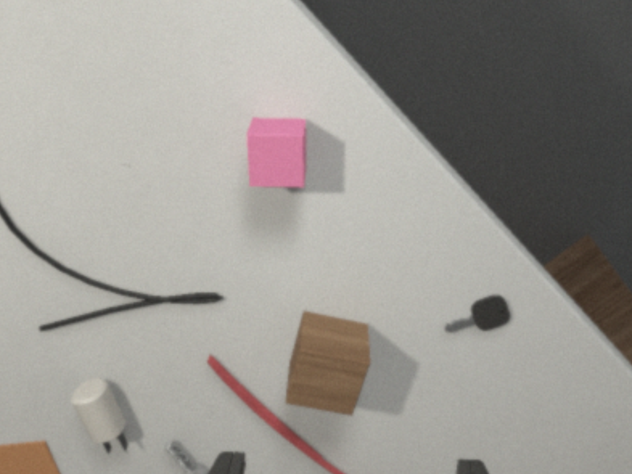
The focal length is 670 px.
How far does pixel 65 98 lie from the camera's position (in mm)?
396

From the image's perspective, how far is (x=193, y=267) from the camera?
1.454 feet

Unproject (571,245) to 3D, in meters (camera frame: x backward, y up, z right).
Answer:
(-1.265, -0.016, 0.493)

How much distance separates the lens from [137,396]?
0.49 meters

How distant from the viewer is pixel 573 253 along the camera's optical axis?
49.03 inches

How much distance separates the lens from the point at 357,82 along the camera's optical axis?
385 millimetres

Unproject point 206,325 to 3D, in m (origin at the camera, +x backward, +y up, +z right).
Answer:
(-0.464, -0.061, -0.075)

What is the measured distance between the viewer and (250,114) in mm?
396

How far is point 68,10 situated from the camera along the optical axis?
0.37 meters

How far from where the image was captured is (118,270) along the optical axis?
44.6 centimetres
